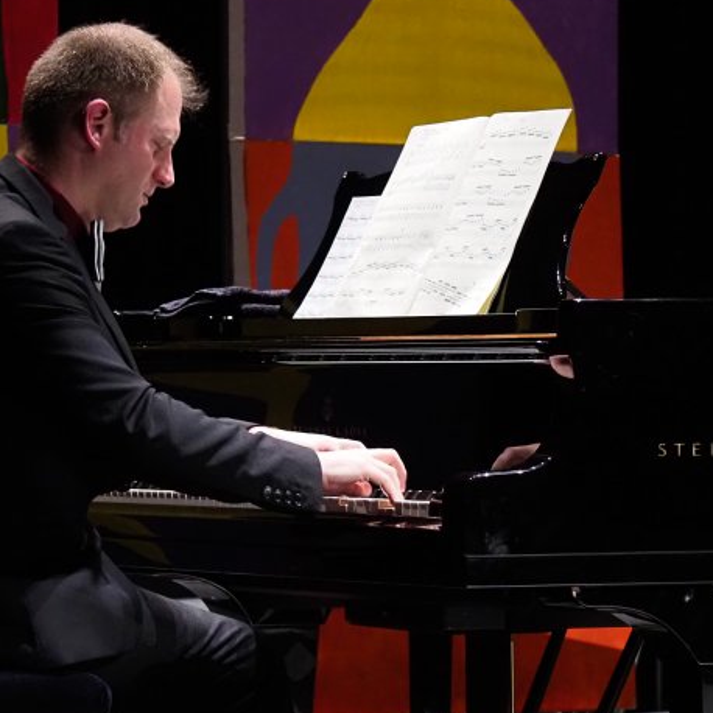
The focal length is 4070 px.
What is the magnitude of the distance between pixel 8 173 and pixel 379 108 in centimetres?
425

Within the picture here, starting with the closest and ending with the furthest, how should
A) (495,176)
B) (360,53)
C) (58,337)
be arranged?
1. (58,337)
2. (495,176)
3. (360,53)

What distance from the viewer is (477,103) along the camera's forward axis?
388 inches

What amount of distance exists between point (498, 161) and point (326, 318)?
38cm

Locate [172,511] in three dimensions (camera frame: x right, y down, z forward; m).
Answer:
(-0.30, 0.25, 6.58)

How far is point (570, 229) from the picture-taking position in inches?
243

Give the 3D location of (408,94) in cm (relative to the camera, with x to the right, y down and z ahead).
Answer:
(12, -62, 969)

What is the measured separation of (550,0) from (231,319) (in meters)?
3.43

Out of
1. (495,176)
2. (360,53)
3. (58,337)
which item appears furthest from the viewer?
(360,53)

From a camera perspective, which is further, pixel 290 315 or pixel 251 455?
pixel 290 315

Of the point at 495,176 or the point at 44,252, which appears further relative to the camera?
the point at 495,176

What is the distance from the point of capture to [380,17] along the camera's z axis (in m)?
9.63

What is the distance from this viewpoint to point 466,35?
984cm

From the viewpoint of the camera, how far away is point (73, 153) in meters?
5.50

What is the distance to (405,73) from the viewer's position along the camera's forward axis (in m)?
9.69

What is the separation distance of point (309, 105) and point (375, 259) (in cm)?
290

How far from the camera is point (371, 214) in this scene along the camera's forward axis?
6811 millimetres

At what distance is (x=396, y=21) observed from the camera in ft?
31.7

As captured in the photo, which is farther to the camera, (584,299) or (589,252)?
(589,252)

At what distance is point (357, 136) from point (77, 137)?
4.11 metres

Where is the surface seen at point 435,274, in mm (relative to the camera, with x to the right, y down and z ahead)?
(123, -128, 6373)

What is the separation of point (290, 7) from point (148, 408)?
4258 millimetres

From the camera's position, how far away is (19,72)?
8.80 m
